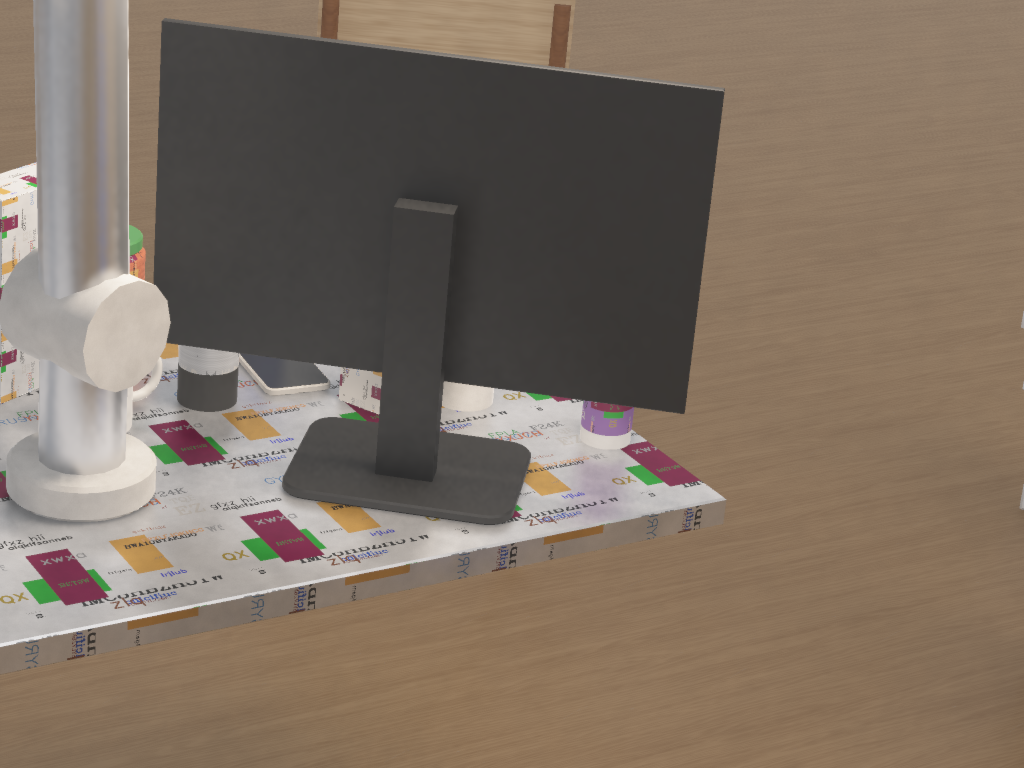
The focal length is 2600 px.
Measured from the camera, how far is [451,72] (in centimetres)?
232.5

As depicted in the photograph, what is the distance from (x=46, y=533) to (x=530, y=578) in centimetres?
192.4

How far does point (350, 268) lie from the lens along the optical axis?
2414mm

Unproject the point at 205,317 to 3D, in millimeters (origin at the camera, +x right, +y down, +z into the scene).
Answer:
(-289, -63, 2455)

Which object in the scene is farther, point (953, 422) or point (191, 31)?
point (953, 422)

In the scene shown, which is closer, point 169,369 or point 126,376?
point 126,376

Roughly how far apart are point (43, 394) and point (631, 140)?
1.887 feet

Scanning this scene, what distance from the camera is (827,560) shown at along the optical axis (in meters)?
4.33

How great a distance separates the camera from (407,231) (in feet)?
7.75

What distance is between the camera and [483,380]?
8.004 ft

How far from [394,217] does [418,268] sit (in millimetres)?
53

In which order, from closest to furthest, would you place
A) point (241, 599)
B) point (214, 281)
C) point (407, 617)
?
point (241, 599)
point (214, 281)
point (407, 617)

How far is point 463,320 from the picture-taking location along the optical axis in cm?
241.8

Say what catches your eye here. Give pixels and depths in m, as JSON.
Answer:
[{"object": "monitor", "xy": [430, 241], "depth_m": 2.363}]

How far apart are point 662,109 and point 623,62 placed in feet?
14.95

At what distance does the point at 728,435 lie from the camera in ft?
15.59

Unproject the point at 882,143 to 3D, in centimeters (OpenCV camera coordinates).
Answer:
(90.9, -59.0, 638.9)

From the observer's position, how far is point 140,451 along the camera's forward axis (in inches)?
94.88
